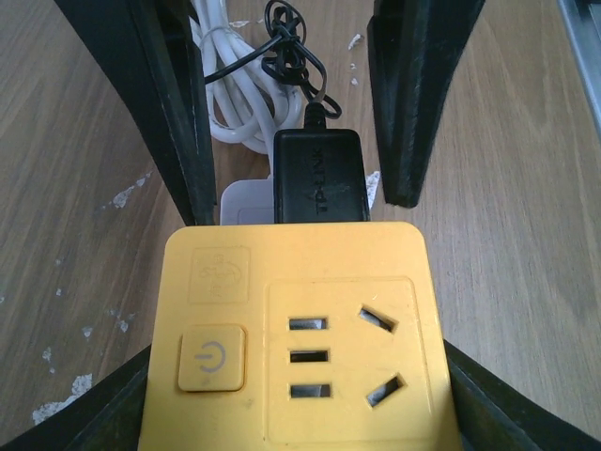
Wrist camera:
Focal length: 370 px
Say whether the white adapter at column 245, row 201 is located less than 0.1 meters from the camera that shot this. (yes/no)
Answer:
no
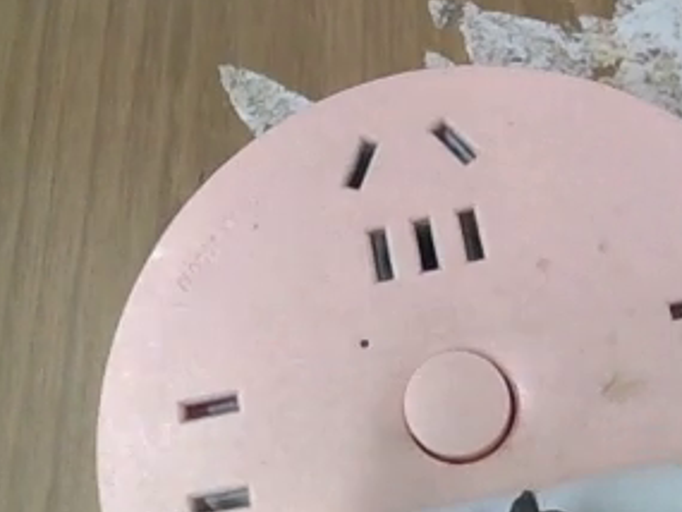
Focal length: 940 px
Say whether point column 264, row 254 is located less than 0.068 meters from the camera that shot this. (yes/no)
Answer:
no
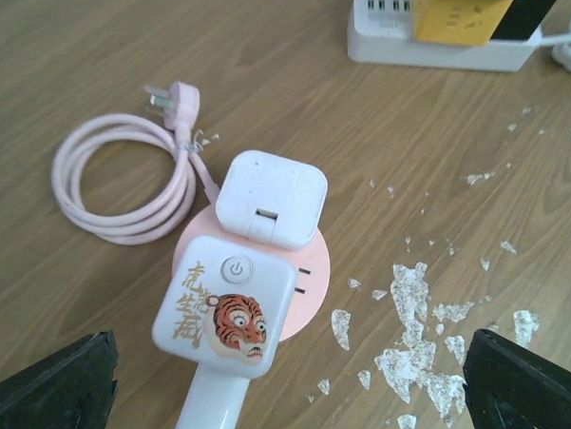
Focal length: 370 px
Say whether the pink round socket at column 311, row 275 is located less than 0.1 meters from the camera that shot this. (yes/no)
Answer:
no
